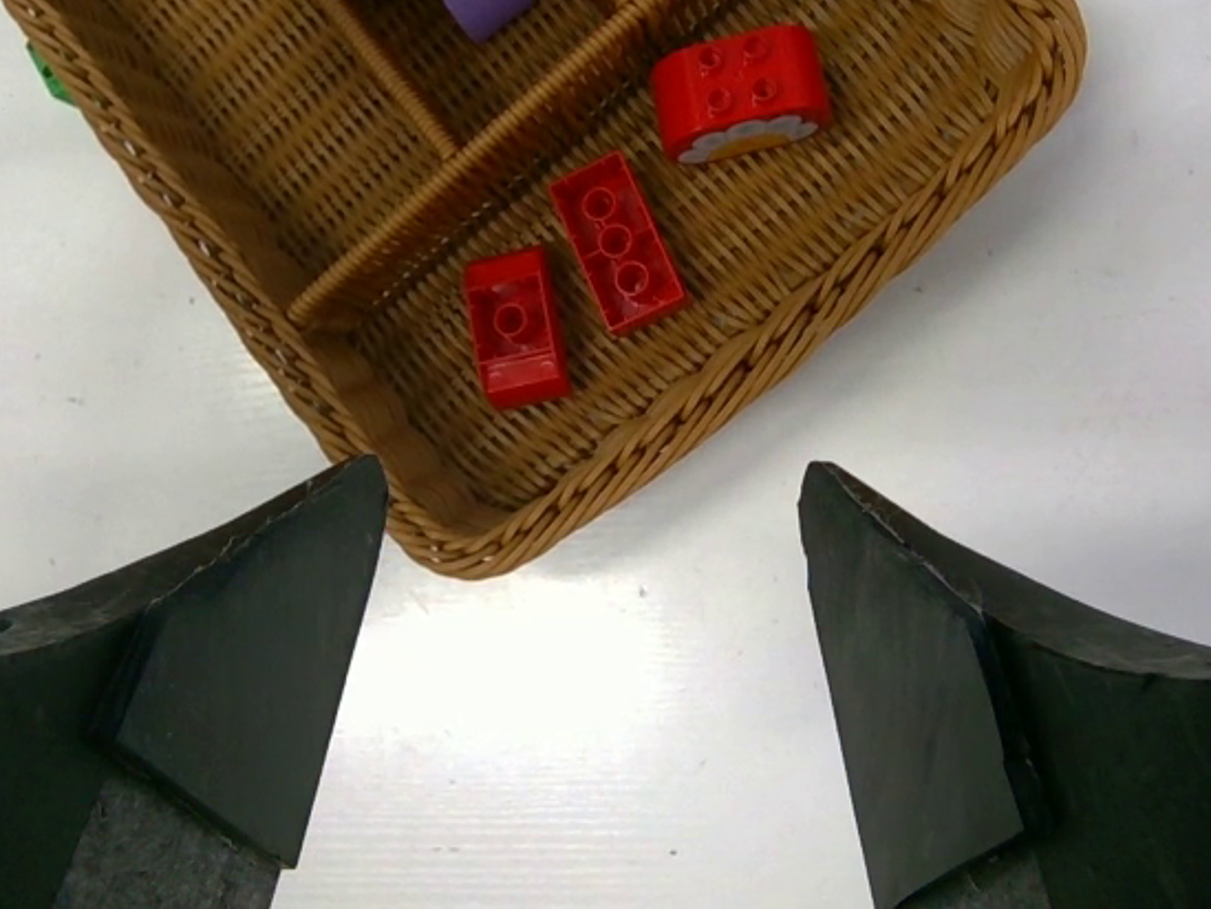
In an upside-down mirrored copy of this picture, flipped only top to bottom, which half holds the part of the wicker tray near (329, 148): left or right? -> left
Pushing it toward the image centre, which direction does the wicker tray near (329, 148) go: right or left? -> right
